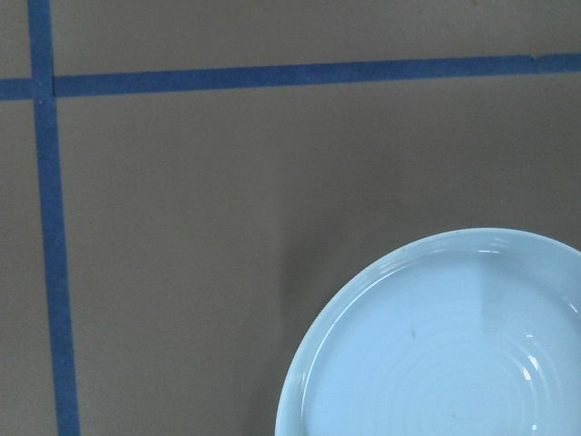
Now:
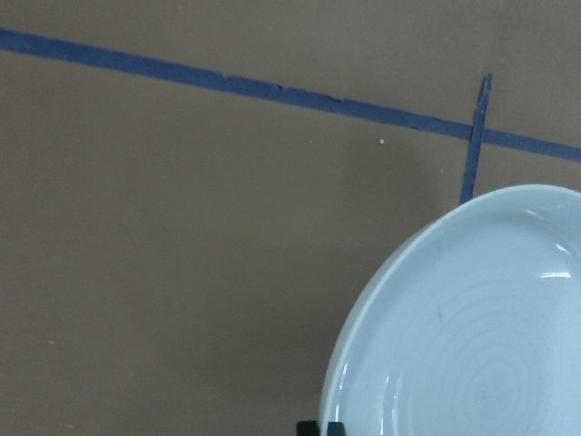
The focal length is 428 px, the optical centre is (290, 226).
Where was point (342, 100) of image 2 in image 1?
out of view
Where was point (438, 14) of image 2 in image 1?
out of view
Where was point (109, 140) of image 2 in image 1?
[461, 135]
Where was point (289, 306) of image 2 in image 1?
out of view
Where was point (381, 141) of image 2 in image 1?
out of view
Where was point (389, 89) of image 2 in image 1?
out of view
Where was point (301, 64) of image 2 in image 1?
out of view
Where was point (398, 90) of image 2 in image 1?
out of view
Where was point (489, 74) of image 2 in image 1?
out of view
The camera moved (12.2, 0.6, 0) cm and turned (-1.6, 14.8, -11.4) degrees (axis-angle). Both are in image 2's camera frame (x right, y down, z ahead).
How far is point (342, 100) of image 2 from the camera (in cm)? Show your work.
Same point in image 1: out of view, so can't triangulate
Estimated depth ≈ 24.3 cm
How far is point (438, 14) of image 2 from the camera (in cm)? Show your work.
Same point in image 1: out of view, so can't triangulate
Estimated depth ≈ 25.8 cm
